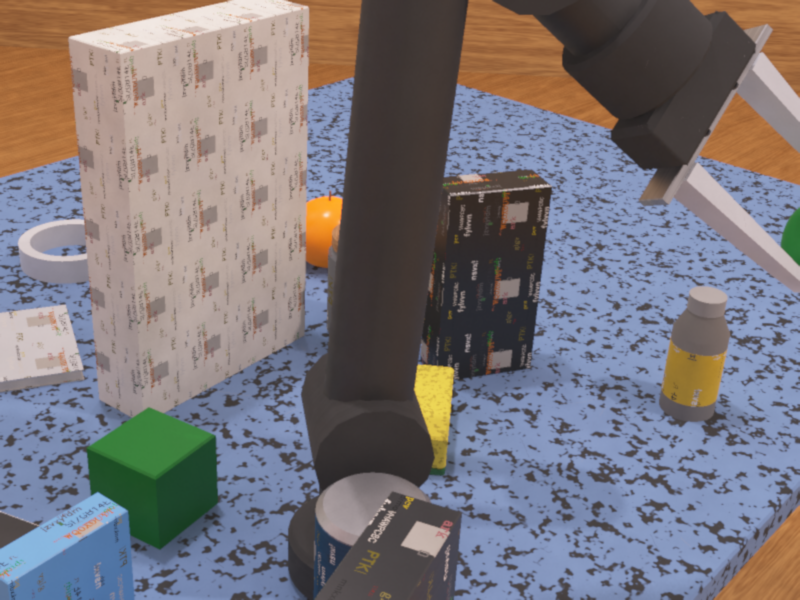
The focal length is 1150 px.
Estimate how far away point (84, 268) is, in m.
1.110
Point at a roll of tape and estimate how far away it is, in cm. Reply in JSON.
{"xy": [50, 264], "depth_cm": 110.1}
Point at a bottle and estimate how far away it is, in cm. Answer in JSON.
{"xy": [696, 357], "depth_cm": 92.3}
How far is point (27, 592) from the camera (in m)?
0.652
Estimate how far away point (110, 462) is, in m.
0.767
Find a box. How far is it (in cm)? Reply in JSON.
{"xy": [486, 273], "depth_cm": 94.9}
